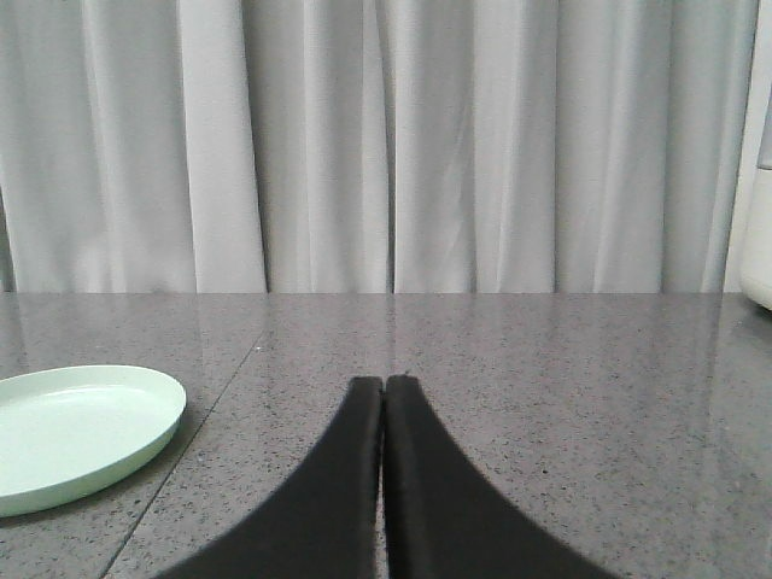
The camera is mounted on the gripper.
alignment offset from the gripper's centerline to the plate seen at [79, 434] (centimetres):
21.1 to the left; 18.7 down
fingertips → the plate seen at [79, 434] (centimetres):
37.7
